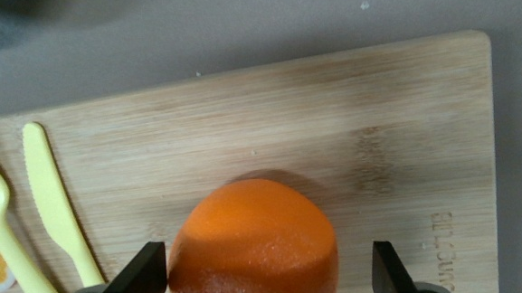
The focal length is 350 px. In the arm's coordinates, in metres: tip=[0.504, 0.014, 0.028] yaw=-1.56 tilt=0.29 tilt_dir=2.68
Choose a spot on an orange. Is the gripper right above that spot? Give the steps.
Orange: pixel (255, 253)
Going straight down, the gripper lands at: (270, 249)
Gap right in the image ≈ 0.000 m
Gap up in the image ≈ 0.020 m
Image right, in the arm's axes = (cos(yaw), sin(yaw)) = (cos(-1.56), sin(-1.56)) = (0.011, -1.000)
Image up, in the arm's axes = (-sin(yaw), cos(yaw)) = (1.000, 0.011)
Move = gap right × image right + gap up × image up = 0.000 × (0.011, -1.000) + 0.020 × (1.000, 0.011) = (0.020, 0.000) m
Goal = tip + move = (0.504, 0.014) + (0.020, 0.000) = (0.524, 0.014) m
Length of the move = √(0.020² + 0.000²) = 0.02000 m
Lined up (within 0.02 m)? 0.02000 ≥ 0.02, so no
